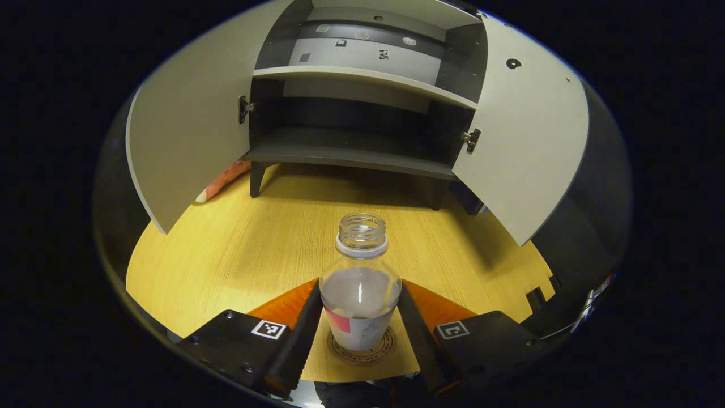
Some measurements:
Can you tell me which is farther away, pixel x=346, y=259 or pixel x=435, y=185?

pixel x=435, y=185

Can you tell me which is farther away, pixel x=269, y=285 or pixel x=295, y=330?

pixel x=269, y=285

Can you tell me which is farther away, pixel x=452, y=82 or pixel x=342, y=338?

pixel x=452, y=82

Distance between pixel x=342, y=338 and pixel x=269, y=285 please
Give it in m.

roughly 0.149 meters

In this image, is pixel x=327, y=115 over 1 meter away from the camera? (yes/no)

no

What is the direct line distance between pixel x=327, y=115 and pixel x=435, y=185, in m?

roughly 0.392 meters

Compute the norm of the vector from pixel x=295, y=330 to pixel x=346, y=259. Give it in m.

roughly 0.057 meters

